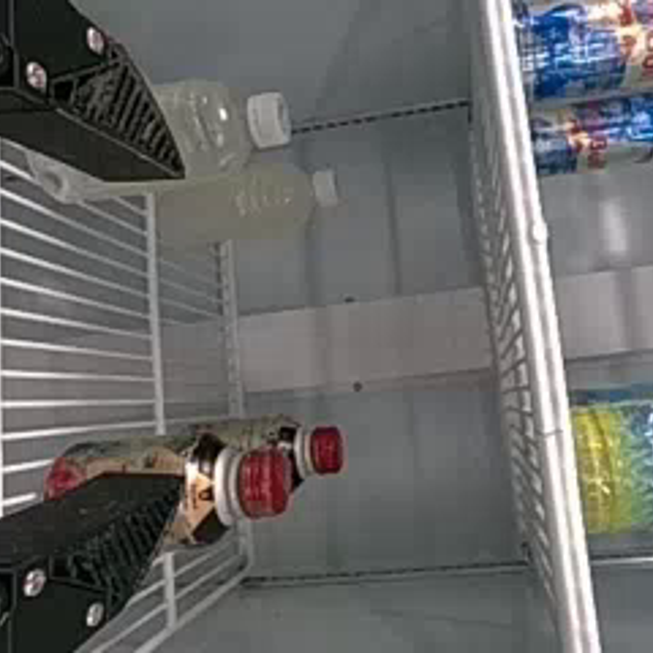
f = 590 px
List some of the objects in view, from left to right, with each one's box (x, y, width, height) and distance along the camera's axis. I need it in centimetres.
clear plastic bottle: [27, 79, 264, 125], 34.5 cm
brown bottle with red cap: [44, 435, 247, 112], 32.4 cm
clear plastic bottle: [155, 163, 182, 85], 48.1 cm
brown bottle with red cap: [190, 416, 153, 71], 46.9 cm

